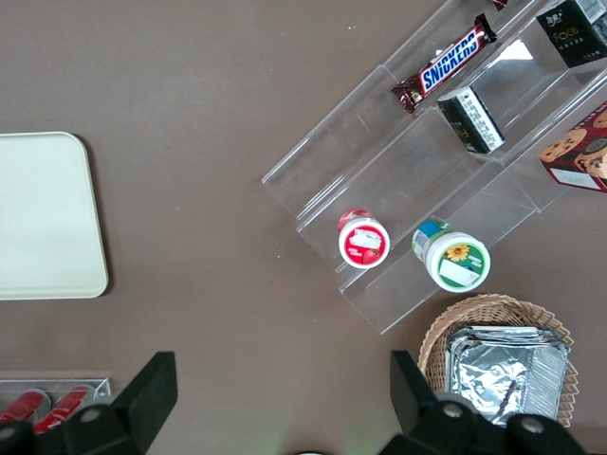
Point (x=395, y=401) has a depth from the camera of 5.1 in.
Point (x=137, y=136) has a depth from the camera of 21.5 in.
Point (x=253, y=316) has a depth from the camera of 23.9 in.
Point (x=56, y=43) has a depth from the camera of 20.4 in.
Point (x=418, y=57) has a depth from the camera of 20.0 in.
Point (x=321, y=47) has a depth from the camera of 20.0 in.
